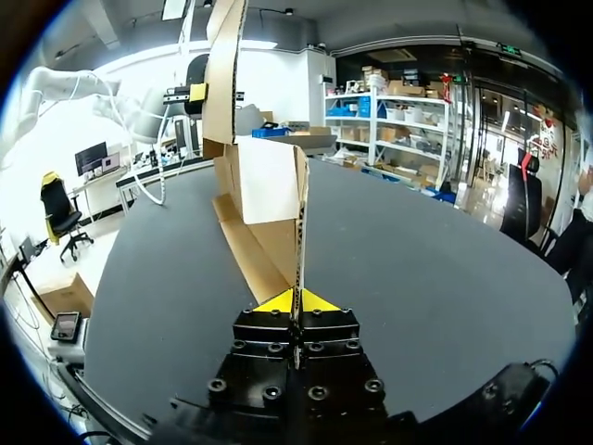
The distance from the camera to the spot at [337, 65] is 3116 mm.
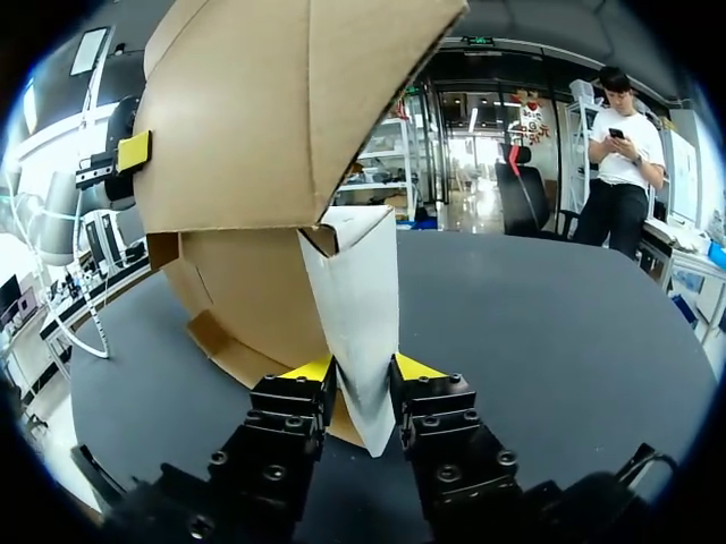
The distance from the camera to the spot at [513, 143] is 2219 mm.
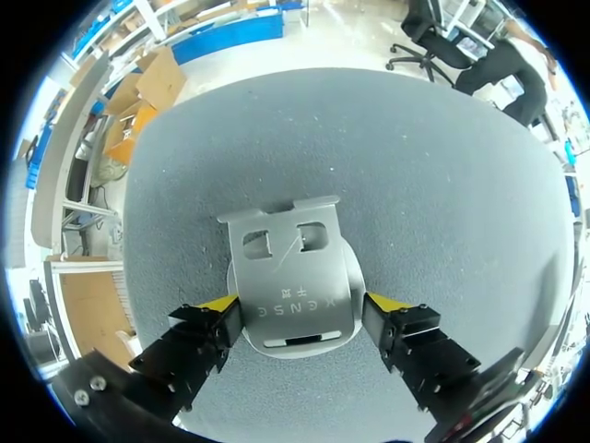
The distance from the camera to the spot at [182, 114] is 136 mm.
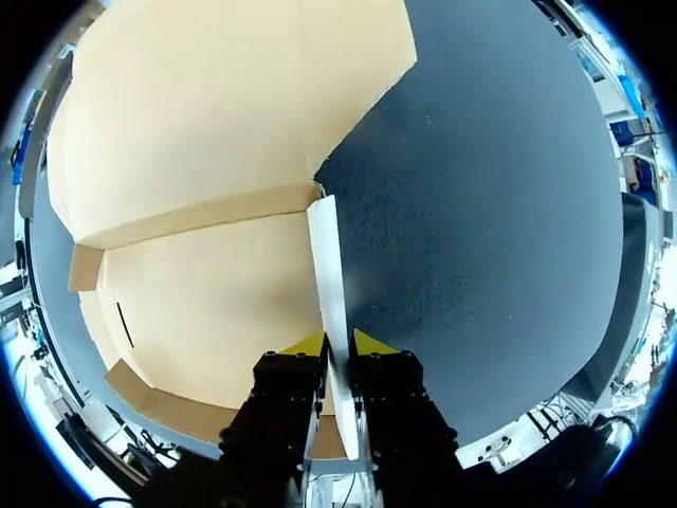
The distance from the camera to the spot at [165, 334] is 120 mm.
